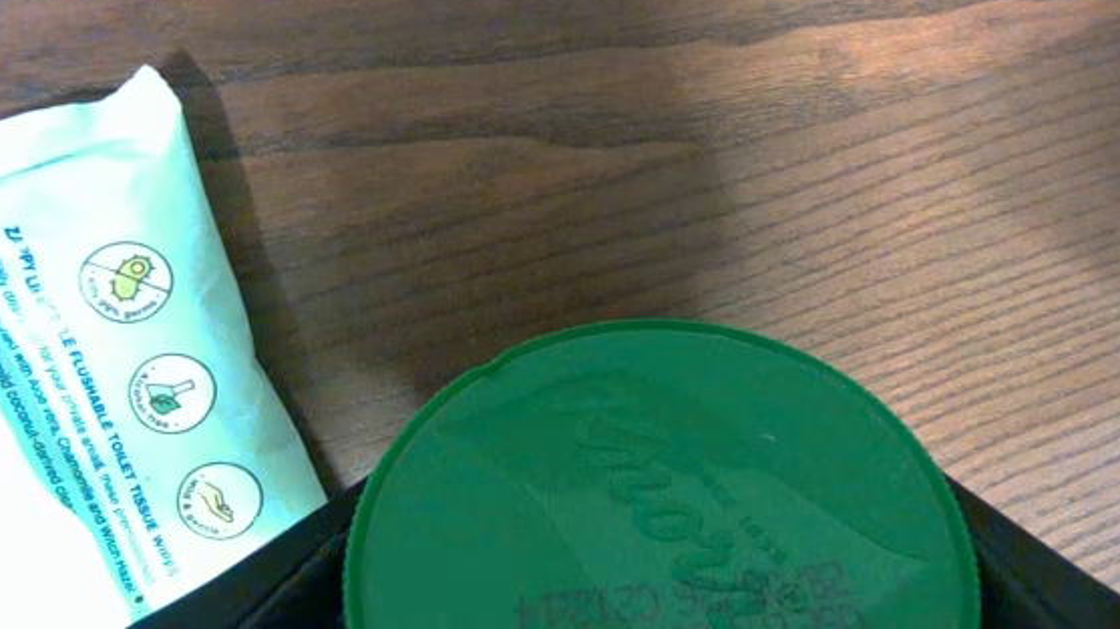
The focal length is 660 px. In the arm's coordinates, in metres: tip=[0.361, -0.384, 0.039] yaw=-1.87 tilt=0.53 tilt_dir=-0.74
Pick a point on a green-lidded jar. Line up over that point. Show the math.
Green-lidded jar: at (660, 479)
Going straight down, the gripper lands at: (637, 499)
Error right in the image: about -0.004 m
Error up in the image: about 0.011 m
Image right, in the arm's axes = (cos(yaw), sin(yaw)) = (cos(-1.87), sin(-1.87)) = (-0.295, -0.956)
Image up, in the arm's axes = (-sin(yaw), cos(yaw)) = (0.956, -0.295)
Move = error right * image right + error up * image up = -0.004 * (-0.295, -0.956) + 0.011 * (0.956, -0.295) = (0.012, 0.001) m
Goal = tip + move = (0.361, -0.384) + (0.012, 0.001) = (0.373, -0.383) m
Distance to move = sqrt(0.012^2 + 0.001^2) = 0.012 m
Lined up before moving (within 0.02 m)? 0.012 < 0.02, so yes
